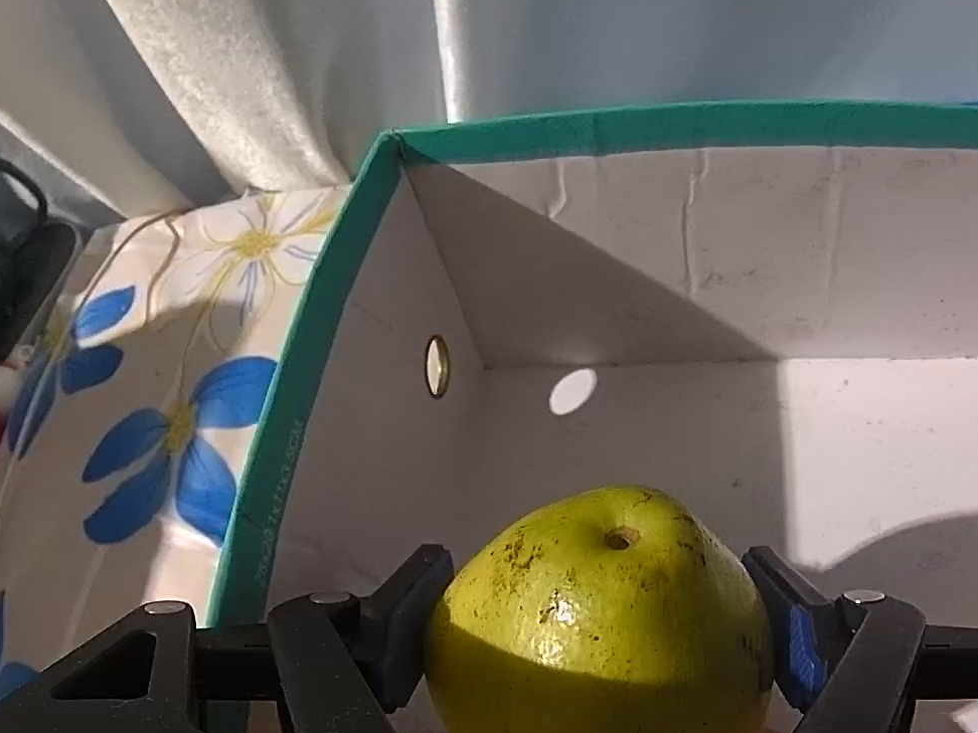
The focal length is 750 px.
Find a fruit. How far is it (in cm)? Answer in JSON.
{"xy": [604, 635], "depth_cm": 9.7}
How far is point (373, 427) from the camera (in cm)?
18.1
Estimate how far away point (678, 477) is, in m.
0.239
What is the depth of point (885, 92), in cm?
32.4
